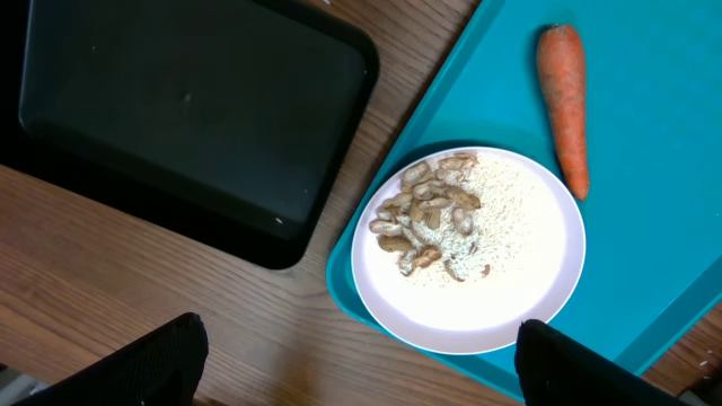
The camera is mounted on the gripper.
Which way should the teal tray at (650, 283) slide to reach the nearer side edge of the photo, right or left?
Answer:
Right.
Starting from the middle of the photo, should the arm slide right or left to avoid the black tray at (96, 137)?
Answer:
Right.
Does the carrot come after or before the image centre in a right-to-left scan?
Answer:
Before.
